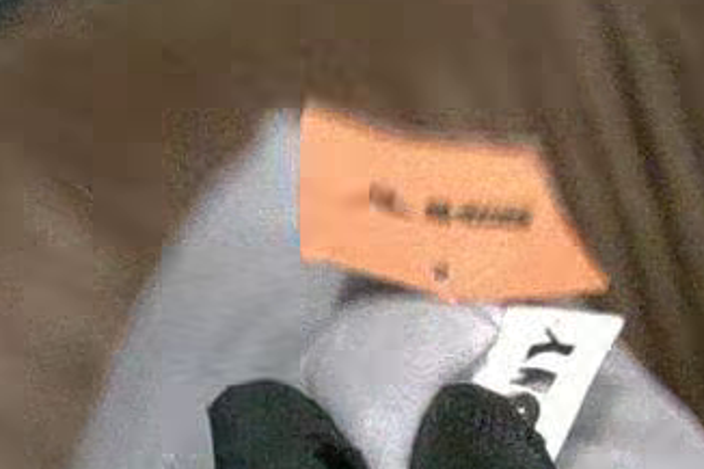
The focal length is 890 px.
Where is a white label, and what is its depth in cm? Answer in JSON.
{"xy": [547, 355], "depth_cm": 11.1}
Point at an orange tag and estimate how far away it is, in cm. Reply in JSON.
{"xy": [445, 219], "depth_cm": 13.6}
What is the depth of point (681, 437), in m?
0.119
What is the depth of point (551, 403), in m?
0.107
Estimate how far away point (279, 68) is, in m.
0.423
